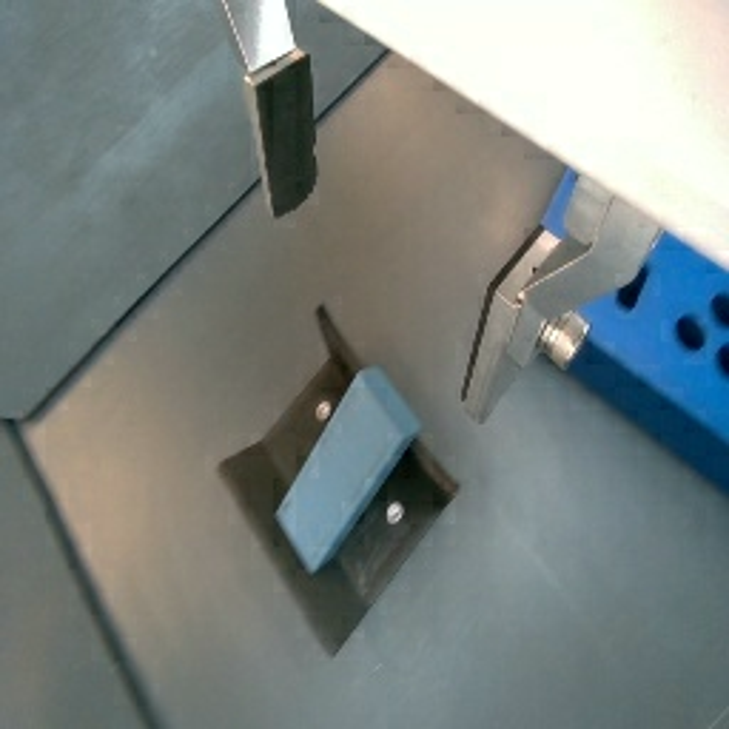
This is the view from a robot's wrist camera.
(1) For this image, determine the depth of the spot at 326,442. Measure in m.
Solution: ~0.273 m
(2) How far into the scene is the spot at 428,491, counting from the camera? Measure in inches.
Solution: ~12.0 in
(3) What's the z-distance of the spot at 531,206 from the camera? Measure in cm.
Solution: ~36.9 cm
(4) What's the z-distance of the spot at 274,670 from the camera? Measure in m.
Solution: ~0.302 m
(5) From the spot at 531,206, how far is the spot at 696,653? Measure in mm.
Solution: ~263 mm
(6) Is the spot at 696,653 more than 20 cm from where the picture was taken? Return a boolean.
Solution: True
